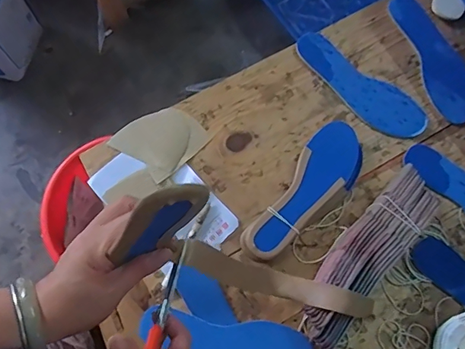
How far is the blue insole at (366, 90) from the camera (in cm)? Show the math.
Edge pixels: (296, 41), (423, 131)
Real span ≈ 24.3 cm
Span in pixels = sqrt((423 - 296)^2 + (131 - 41)^2) = 156 px
Focal length ≈ 450 px
Distance from the camera = focal length * real span / span in pixels = 450 * 24.3 / 156 = 70.1 cm
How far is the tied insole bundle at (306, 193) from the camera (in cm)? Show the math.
Edge pixels: (351, 127), (257, 259)
Real span ≈ 23.2 cm
Span in pixels = sqrt((351 - 257)^2 + (259 - 127)^2) = 162 px
Distance from the camera = focal length * real span / span in pixels = 450 * 23.2 / 162 = 64.4 cm
